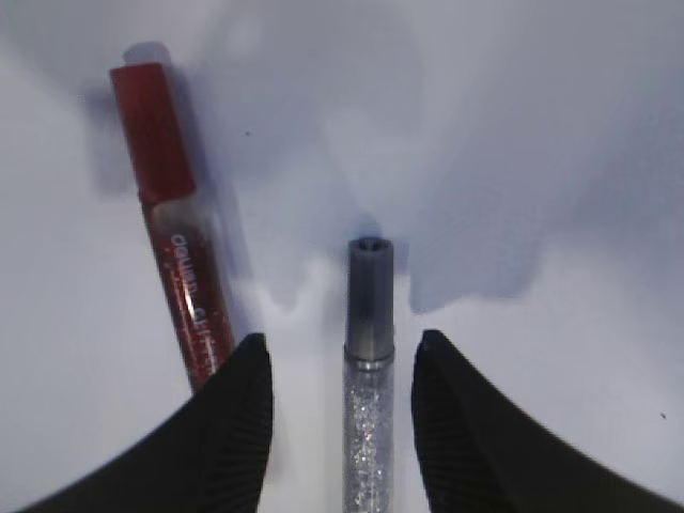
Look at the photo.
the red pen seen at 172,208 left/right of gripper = left
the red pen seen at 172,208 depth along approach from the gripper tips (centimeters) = 2
